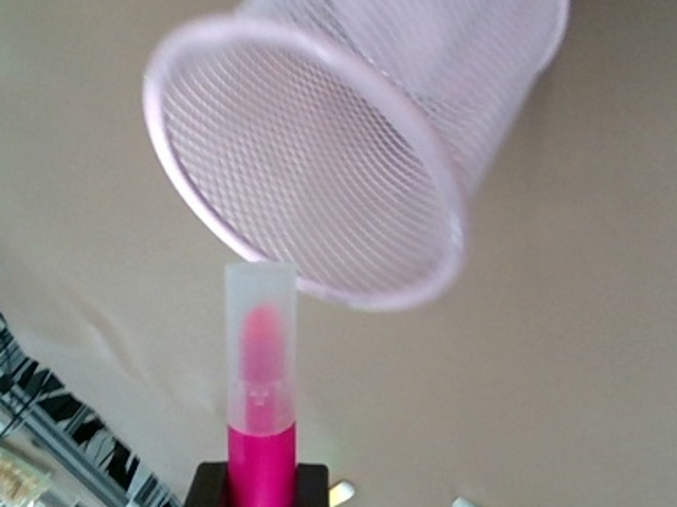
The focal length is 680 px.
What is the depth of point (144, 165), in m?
0.40
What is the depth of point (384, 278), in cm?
18.9
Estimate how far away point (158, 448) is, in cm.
93.3
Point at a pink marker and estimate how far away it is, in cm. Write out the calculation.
Pixel: (260, 286)
Endpoints: (228, 461), (295, 461)
Span in pixels = 295 - 228 = 67 px
Physical span ≈ 1.5 cm
Depth = focal length * physical span / span in pixels = 680 * 1.5 / 67 = 15.2 cm
